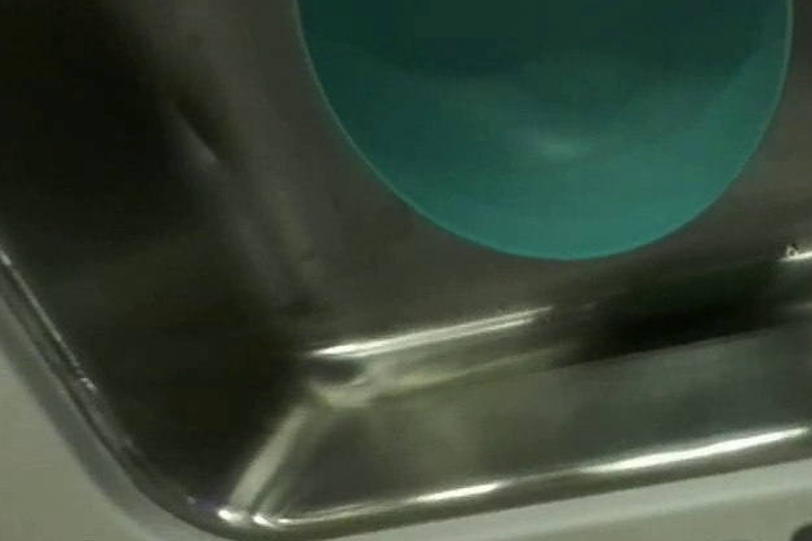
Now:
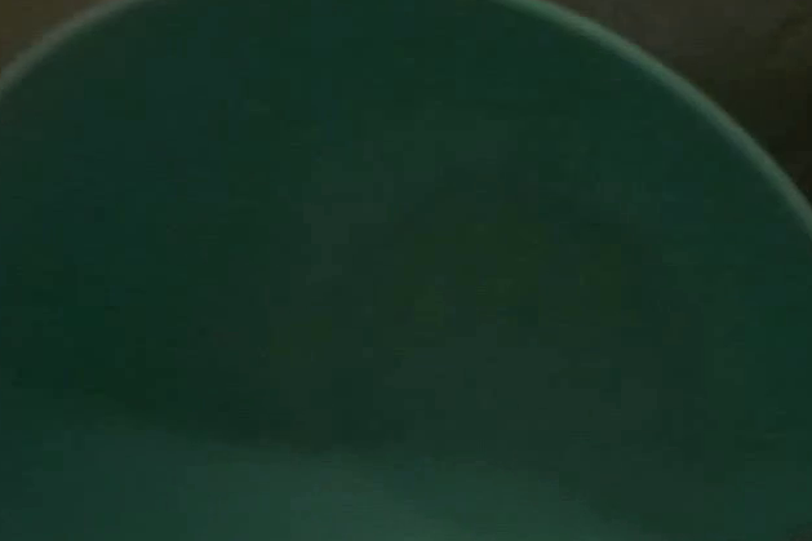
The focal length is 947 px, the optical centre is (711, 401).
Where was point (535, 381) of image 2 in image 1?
[595, 52]
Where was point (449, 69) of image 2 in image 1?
out of view
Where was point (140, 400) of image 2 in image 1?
[400, 105]
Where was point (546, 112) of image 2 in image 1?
out of view
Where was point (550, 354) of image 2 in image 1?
[599, 33]
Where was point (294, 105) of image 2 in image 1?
out of view
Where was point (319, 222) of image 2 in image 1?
out of view
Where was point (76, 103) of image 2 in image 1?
out of view
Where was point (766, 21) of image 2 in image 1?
out of view
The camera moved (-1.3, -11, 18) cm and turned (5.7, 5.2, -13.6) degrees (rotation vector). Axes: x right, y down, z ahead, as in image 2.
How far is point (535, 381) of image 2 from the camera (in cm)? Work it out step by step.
In image 1: (595, 52)
Lens distortion: small
Corrected for the turn = (595, 52) rotated by (-5.7, -5.2, 13.6) degrees = (586, 125)
Shift in y = 125 − 381 = -256 px
Pixels from centre = 125 − 401 = -276 px
Depth = (focal length × move down − pixels from centre × move ahead) ÷ shift = (947 × (-11) − (-276) × 18) ÷ (-256) = (-10417 − (-4968)) ÷ (-256) = -5449 ÷ (-256) = 21.3 cm
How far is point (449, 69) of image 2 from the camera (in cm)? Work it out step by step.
In image 1: out of view, so can't triangulate
Estimated depth ≈ 16.1 cm
